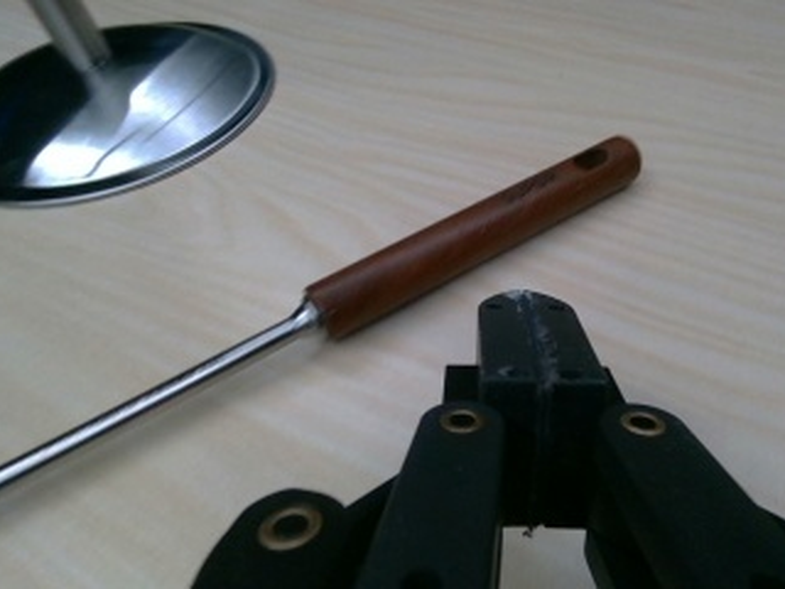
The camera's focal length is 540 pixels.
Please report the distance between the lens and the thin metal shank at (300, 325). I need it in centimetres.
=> Depth: 15.1 centimetres.
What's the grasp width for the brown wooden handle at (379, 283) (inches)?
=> Probably around 0.7 inches.
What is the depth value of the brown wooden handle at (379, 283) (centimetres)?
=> 15.5 centimetres, roughly.
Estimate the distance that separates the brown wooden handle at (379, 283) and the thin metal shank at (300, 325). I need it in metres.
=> Looks like 0.025 metres.
